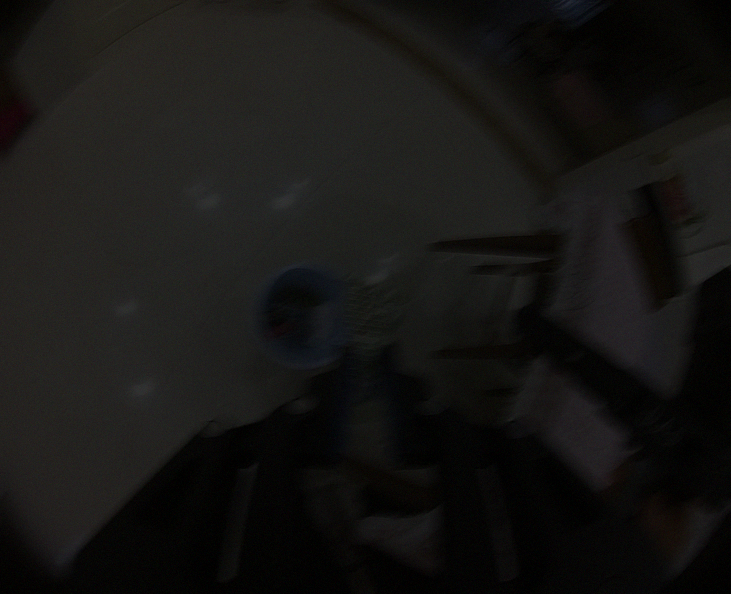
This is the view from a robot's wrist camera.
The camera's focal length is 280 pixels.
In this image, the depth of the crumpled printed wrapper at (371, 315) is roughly 128 millimeters.
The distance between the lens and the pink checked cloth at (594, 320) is 334 millimeters.
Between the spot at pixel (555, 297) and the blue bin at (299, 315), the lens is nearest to the spot at pixel (555, 297).
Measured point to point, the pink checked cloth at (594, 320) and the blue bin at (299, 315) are 727 millimeters apart.
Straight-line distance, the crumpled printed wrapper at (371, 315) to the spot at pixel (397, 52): 1871 millimeters.
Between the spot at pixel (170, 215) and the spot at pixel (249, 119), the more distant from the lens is the spot at pixel (249, 119).
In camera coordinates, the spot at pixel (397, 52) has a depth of 1313 millimeters.
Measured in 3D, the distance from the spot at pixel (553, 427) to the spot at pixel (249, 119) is 1253 millimeters.
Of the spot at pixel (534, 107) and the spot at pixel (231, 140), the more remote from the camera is the spot at pixel (534, 107).
